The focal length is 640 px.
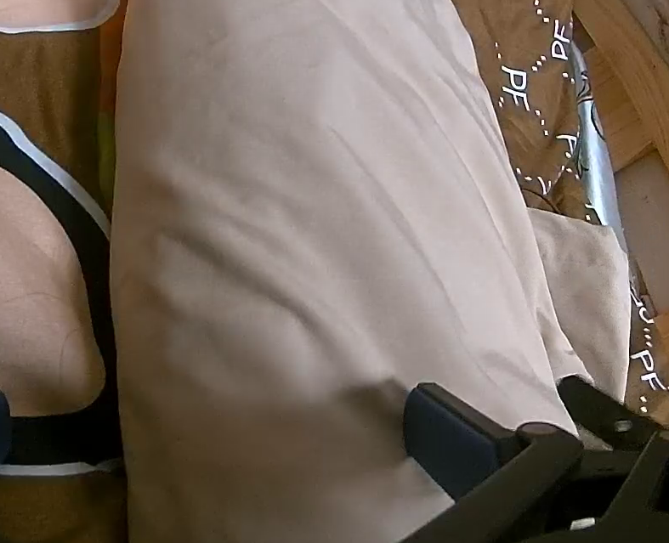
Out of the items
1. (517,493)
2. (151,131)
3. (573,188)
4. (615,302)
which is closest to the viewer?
(517,493)

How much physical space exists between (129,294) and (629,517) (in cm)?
12.8

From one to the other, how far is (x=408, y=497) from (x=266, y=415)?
38 mm

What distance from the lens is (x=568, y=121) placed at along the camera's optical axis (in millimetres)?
489

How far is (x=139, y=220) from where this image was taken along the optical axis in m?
0.160

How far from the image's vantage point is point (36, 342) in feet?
0.486

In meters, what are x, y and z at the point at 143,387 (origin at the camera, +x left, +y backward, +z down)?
(0.047, -0.149, 0.029)

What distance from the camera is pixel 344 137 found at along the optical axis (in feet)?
0.555

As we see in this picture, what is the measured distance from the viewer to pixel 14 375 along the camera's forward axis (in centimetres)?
14.0

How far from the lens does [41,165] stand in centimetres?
17.3

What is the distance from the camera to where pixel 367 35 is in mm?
207

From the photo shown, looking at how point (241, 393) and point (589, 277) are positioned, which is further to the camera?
point (589, 277)

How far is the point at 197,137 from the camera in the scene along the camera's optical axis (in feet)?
0.532

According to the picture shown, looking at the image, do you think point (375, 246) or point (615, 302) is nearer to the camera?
point (375, 246)

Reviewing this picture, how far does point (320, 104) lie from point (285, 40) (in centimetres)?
2.6

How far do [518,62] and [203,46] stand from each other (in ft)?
1.171

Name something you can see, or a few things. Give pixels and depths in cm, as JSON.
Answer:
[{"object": "beige garment", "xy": [303, 183], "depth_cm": 15.9}]

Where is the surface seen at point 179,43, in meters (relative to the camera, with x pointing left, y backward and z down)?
(0.044, -0.173, -0.067)
